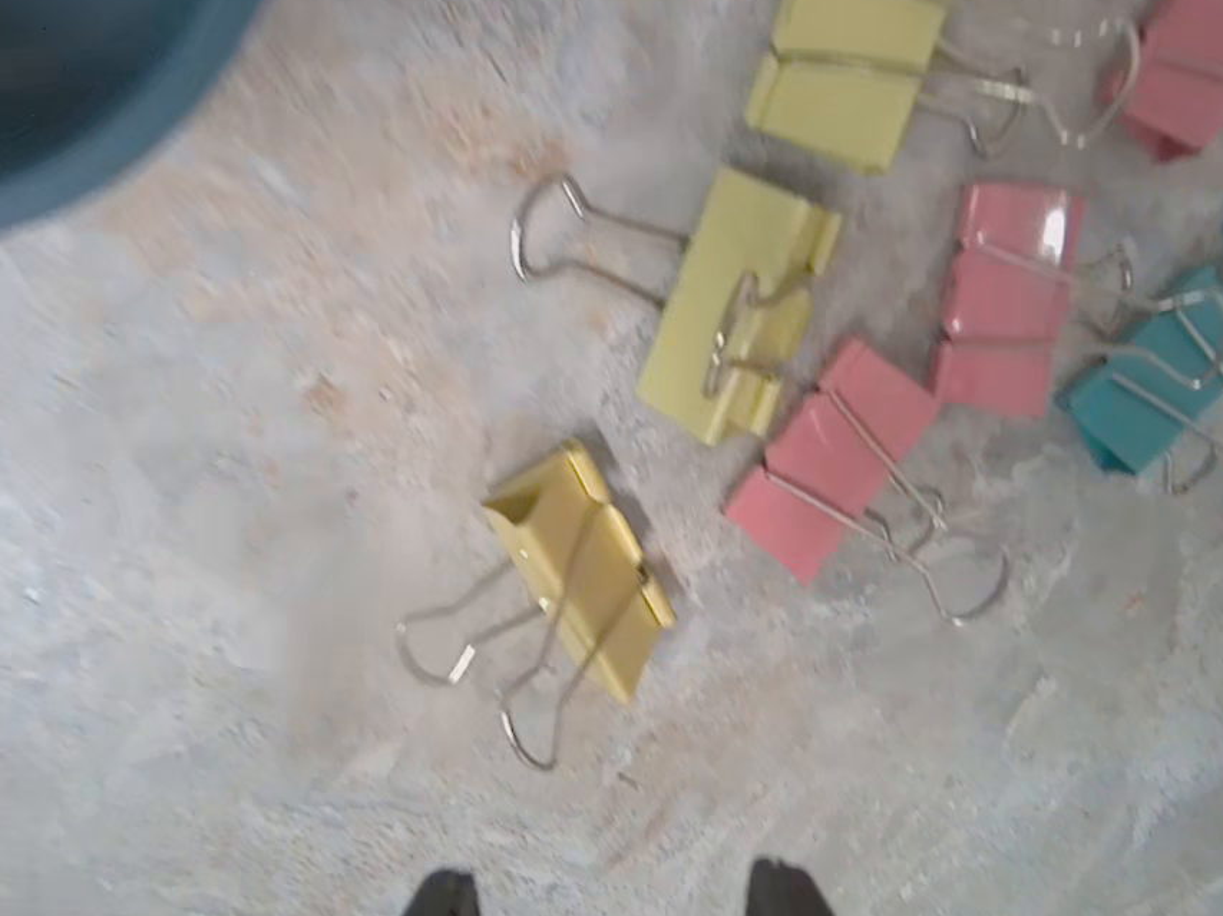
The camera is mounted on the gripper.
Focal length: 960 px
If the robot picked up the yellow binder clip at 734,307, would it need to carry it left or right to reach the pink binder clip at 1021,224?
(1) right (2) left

1

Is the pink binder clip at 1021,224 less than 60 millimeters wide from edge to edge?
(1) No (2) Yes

2

